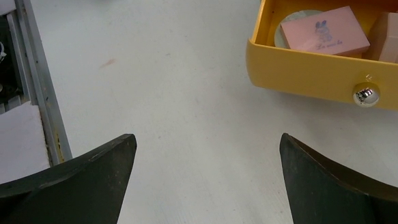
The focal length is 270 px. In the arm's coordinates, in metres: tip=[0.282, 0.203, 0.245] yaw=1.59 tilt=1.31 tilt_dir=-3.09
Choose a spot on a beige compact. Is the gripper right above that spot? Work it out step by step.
Beige compact: pixel (392, 36)
Where the gripper would land: (234, 194)
Offset right in the picture ≈ 0.150 m
Offset up in the picture ≈ 0.108 m
Picture right, in the arm's axes = (cos(yaw), sin(yaw)) = (cos(1.59), sin(1.59)) = (-0.019, 1.000)
Picture up, in the arm's axes = (-sin(yaw), cos(yaw)) = (-1.000, -0.019)
Move = offset right · picture right + offset up · picture up = 0.150 · (-0.019, 1.000) + 0.108 · (-1.000, -0.019) = (-0.111, 0.148) m
New position = tip + move = (0.282, 0.203) + (-0.111, 0.148) = (0.171, 0.351) m
Distance to move = √((-0.111)² + 0.148²) = 0.185 m
Lined up (within 0.02 m)? 0.185 ≥ 0.02, so no
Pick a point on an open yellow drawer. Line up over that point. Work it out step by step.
Open yellow drawer: pixel (307, 77)
Where the gripper would land: (234, 194)
Offset right in the picture ≈ 0.081 m
Offset up in the picture ≈ 0.087 m
Picture right, in the arm's axes = (cos(yaw), sin(yaw)) = (cos(1.59), sin(1.59)) = (-0.019, 1.000)
Picture up, in the arm's axes = (-sin(yaw), cos(yaw)) = (-1.000, -0.019)
Move = offset right · picture right + offset up · picture up = 0.081 · (-0.019, 1.000) + 0.087 · (-1.000, -0.019) = (-0.089, 0.079) m
New position = tip + move = (0.282, 0.203) + (-0.089, 0.079) = (0.193, 0.282) m
Distance to move = √((-0.089)² + 0.079²) = 0.119 m
Lined up already (within 0.02 m)? 0.119 ≥ 0.02, so no
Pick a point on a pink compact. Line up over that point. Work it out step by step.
Pink compact: pixel (321, 29)
Where the gripper would land: (234, 194)
Offset right in the picture ≈ 0.100 m
Offset up in the picture ≈ 0.141 m
Picture right, in the arm's axes = (cos(yaw), sin(yaw)) = (cos(1.59), sin(1.59)) = (-0.019, 1.000)
Picture up, in the arm's axes = (-sin(yaw), cos(yaw)) = (-1.000, -0.019)
Move = offset right · picture right + offset up · picture up = 0.100 · (-0.019, 1.000) + 0.141 · (-1.000, -0.019) = (-0.143, 0.097) m
New position = tip + move = (0.282, 0.203) + (-0.143, 0.097) = (0.139, 0.300) m
Distance to move = √((-0.143)² + 0.097²) = 0.173 m
Lined up already (within 0.02 m)? 0.173 ≥ 0.02, so no
